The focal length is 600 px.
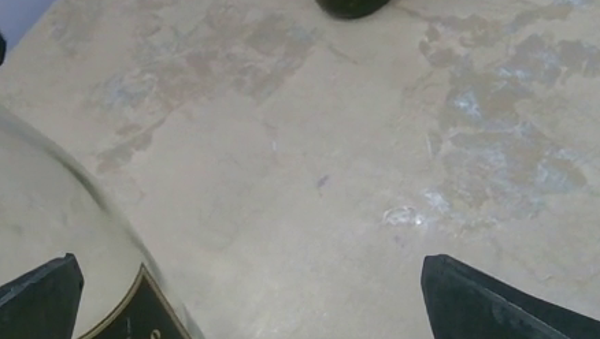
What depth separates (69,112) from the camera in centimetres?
57.0

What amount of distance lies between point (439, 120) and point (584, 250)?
0.12 meters

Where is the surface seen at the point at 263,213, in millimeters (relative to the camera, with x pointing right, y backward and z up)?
(-26, -419, -30)

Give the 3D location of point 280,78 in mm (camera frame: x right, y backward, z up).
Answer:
(-17, -477, 74)

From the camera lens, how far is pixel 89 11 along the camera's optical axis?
65.2cm

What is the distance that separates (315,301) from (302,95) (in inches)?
6.44

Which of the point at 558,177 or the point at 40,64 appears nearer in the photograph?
the point at 558,177

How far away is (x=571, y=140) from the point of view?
0.36m

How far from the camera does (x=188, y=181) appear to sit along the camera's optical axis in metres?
0.46

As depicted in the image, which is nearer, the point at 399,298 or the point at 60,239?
the point at 60,239

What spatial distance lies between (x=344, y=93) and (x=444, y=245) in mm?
142

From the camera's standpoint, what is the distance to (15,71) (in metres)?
0.65

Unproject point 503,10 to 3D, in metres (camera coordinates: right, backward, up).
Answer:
(0.143, -0.422, 0.113)

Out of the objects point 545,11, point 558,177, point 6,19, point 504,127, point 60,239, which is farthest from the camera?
point 6,19

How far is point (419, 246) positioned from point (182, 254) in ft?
0.56

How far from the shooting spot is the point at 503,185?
1.182ft

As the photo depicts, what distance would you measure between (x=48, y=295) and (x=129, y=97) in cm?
44.5

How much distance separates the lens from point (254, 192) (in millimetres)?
431

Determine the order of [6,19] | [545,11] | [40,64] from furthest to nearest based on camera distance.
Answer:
[6,19] > [40,64] > [545,11]

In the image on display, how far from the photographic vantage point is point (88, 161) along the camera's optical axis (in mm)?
521

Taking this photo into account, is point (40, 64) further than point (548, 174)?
Yes

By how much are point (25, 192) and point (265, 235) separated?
0.20 m

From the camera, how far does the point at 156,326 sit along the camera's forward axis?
0.28 metres
